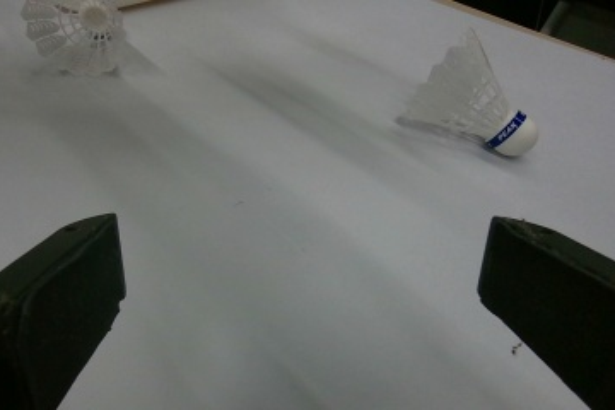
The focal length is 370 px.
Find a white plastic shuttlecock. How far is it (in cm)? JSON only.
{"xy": [460, 103], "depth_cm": 24.4}
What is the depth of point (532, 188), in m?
0.219
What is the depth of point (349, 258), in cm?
17.5
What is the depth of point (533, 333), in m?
0.079
